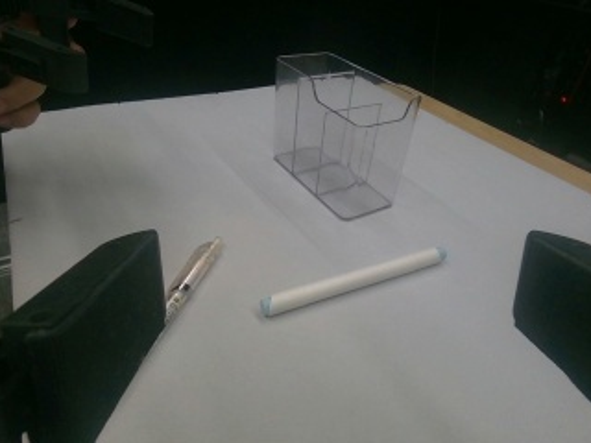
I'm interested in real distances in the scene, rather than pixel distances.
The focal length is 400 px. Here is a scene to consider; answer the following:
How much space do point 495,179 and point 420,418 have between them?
29.8 centimetres

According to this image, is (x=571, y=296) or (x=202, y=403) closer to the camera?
(x=571, y=296)

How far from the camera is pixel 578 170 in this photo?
494 millimetres

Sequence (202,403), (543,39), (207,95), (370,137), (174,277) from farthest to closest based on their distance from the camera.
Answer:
(543,39), (207,95), (370,137), (174,277), (202,403)

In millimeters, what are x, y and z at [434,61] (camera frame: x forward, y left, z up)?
(1501, -523, 600)

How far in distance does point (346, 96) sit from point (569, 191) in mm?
256

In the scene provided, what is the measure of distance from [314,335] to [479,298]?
0.407 feet

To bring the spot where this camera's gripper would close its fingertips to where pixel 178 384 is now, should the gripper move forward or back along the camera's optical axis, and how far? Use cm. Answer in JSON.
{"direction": "forward", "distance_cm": 9.8}

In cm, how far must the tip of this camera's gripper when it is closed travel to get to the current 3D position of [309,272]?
17.6

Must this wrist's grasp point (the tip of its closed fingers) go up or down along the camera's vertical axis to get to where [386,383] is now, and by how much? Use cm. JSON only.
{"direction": "down", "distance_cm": 8.1}

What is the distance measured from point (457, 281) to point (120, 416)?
0.232 m

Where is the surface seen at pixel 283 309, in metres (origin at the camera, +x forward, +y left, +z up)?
(0.251, 0.008, -0.055)

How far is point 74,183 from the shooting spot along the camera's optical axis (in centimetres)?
34.9

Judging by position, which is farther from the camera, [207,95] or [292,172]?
[207,95]

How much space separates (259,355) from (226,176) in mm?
200

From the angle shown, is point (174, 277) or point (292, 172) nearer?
point (174, 277)

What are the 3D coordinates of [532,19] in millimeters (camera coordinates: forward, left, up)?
(1365, -813, 693)

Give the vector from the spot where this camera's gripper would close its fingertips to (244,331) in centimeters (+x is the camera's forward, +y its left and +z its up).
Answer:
(12.8, 3.9, -5.7)

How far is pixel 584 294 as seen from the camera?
0.252ft

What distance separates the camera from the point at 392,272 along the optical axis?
11.12 inches

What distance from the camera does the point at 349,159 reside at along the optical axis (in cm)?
30.6

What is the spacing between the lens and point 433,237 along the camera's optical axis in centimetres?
33.3

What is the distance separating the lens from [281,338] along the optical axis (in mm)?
239

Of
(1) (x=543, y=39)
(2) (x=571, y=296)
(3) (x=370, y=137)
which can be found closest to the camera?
(2) (x=571, y=296)

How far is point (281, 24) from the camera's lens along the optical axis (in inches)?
44.44

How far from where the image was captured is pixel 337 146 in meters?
0.313

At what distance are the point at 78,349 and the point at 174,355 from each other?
0.176 m
